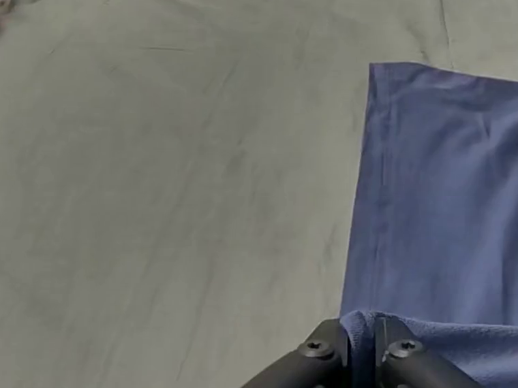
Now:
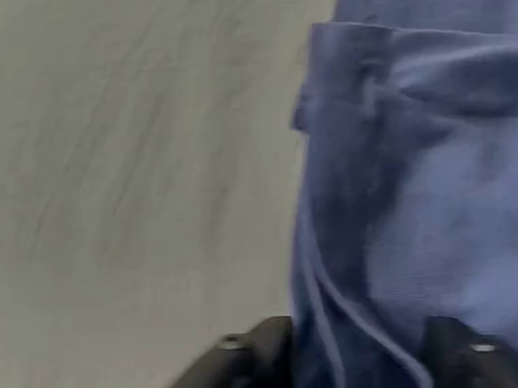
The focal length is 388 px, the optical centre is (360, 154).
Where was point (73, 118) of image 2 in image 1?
[127, 266]
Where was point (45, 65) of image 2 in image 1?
[86, 195]
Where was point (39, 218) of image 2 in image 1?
[107, 352]
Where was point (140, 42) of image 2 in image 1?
[183, 202]
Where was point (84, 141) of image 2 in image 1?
[143, 292]
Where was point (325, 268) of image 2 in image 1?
out of view
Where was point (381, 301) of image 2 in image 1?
out of view
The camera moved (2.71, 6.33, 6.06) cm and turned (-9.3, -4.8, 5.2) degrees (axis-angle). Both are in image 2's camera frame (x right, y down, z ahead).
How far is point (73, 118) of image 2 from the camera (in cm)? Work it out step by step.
In image 1: (127, 266)
Lens distortion: too large to triangulate
Depth ≈ 16.2 cm
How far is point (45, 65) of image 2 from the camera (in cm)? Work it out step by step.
In image 1: (86, 195)
Lens distortion: too large to triangulate
Depth ≈ 19.0 cm
